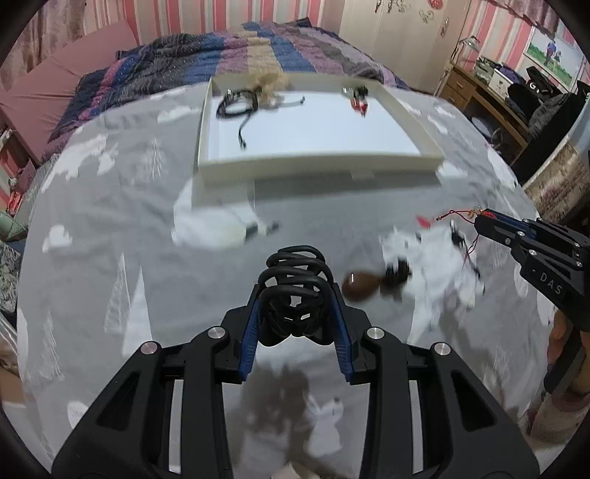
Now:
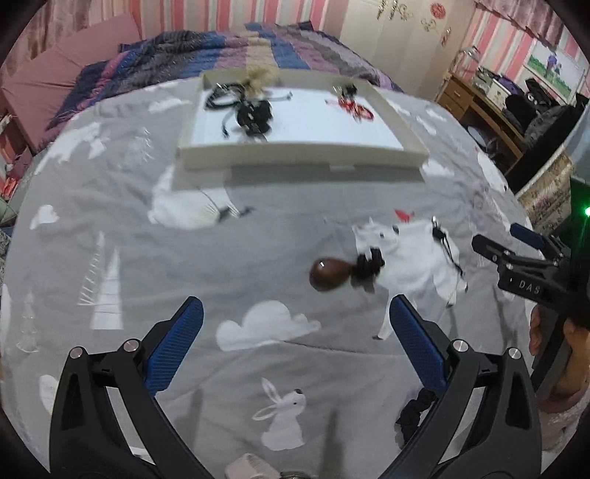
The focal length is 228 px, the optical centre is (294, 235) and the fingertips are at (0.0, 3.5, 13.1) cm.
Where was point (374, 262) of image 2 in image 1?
[402, 272]
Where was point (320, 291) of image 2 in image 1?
[352, 303]
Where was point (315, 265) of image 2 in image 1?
[347, 278]
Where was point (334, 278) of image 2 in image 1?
[364, 289]
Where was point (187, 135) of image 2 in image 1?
[204, 147]
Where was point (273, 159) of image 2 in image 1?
[294, 170]
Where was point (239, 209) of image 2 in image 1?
[267, 225]
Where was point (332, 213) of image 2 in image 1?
[357, 225]
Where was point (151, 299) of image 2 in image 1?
[182, 323]
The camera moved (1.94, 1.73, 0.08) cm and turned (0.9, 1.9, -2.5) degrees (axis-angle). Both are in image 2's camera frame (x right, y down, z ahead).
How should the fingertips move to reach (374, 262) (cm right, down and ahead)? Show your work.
Match in image 1: (402, 272)
Lens distortion: too large to triangulate
Depth by eye ≈ 18.7 cm
Right of the camera ≈ 6.9 cm
Down from the camera ≈ 2.4 cm
Offset = (right, down, depth) - fingertips = (6.9, 2.4, 18.7) - (0.0, 3.5, 13.1) = (6.9, -1.1, 5.6) cm
Between the fingers? no
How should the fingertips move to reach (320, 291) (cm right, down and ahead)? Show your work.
Match in image 1: (352, 303)
Lens distortion: too large to triangulate
Depth by eye ≈ 18.6 cm
Right of the camera = (x - centre x) · depth / focal length = (320 - 294) · 18.6 / 228 = 2.1 cm
Down from the camera = (y - centre y) · depth / focal length = (291 - 235) · 18.6 / 228 = 4.6 cm
Offset = (right, down, depth) - fingertips = (2.1, 4.6, 18.6) - (0.0, 3.5, 13.1) = (2.1, 1.1, 5.5) cm
Between the fingers? no
